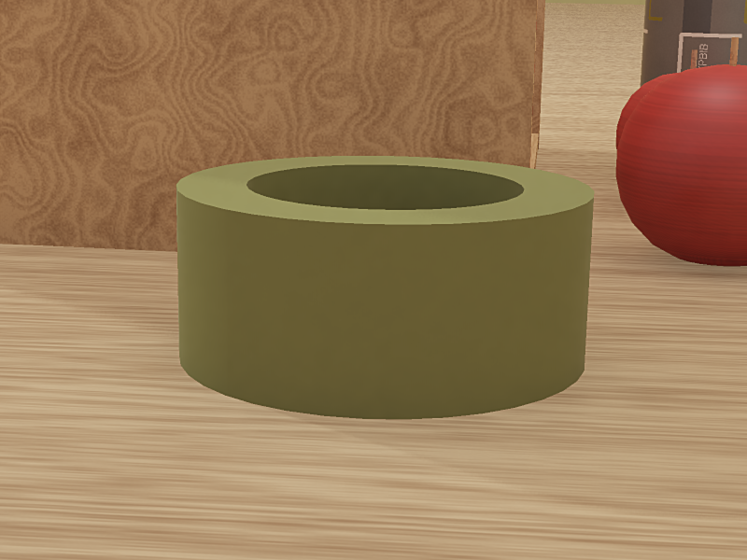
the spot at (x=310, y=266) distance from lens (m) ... 0.319
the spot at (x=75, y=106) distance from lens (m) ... 0.498
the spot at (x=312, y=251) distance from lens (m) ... 0.318
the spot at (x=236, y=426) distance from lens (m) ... 0.318
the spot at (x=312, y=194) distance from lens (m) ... 0.401
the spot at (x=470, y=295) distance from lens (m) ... 0.321
